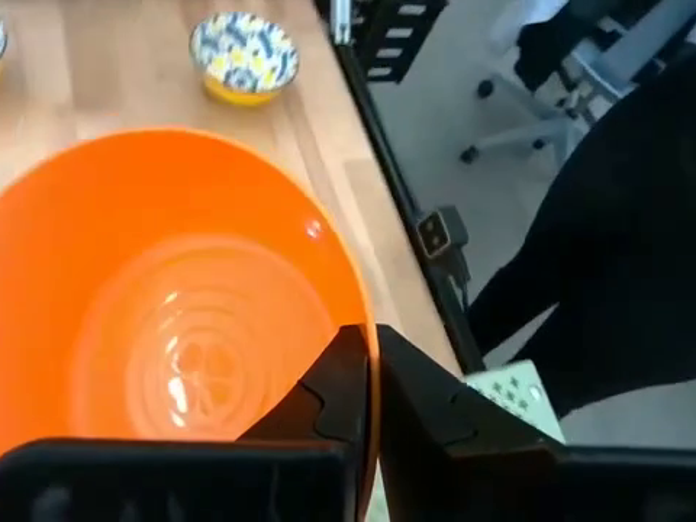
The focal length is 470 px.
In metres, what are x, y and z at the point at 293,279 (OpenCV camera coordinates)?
(-0.016, 0.005, 0.140)

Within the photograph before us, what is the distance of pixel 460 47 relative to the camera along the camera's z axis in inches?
82.31

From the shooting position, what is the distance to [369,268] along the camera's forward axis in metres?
0.528

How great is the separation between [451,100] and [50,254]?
1.966m

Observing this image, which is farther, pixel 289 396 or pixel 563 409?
pixel 563 409

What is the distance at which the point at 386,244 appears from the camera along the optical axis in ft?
1.802

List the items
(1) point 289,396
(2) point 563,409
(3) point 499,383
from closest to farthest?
(1) point 289,396 < (3) point 499,383 < (2) point 563,409

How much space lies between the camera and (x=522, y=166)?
1910 mm

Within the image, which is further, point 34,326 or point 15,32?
point 15,32

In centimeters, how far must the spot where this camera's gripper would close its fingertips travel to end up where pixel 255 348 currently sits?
4.4

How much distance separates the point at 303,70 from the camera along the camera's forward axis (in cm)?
61.4

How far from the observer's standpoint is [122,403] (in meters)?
0.142

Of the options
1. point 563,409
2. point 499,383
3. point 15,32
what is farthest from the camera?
point 563,409

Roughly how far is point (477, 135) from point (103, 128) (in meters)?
1.644

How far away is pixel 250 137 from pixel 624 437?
160.8 centimetres

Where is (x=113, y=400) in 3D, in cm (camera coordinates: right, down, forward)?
(-7.4, 4.4, 14.2)

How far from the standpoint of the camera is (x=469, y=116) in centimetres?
192.3

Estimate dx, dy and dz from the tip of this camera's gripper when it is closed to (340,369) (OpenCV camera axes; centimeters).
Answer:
(-0.2, -0.2, -2.9)

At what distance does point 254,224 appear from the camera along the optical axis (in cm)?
13.5

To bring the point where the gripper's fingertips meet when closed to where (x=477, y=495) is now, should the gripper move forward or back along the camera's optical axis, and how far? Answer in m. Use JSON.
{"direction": "back", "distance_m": 0.063}

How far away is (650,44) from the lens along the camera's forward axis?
4.299 ft

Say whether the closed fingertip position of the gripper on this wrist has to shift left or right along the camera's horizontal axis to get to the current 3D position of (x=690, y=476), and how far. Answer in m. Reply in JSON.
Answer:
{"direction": "right", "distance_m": 0.025}

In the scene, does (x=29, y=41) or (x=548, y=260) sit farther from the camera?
(x=548, y=260)

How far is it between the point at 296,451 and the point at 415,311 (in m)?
0.500

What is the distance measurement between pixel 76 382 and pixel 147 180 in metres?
0.069

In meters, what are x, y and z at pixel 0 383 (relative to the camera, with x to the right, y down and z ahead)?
(-0.099, 0.035, 0.125)

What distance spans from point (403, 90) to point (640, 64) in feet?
2.564
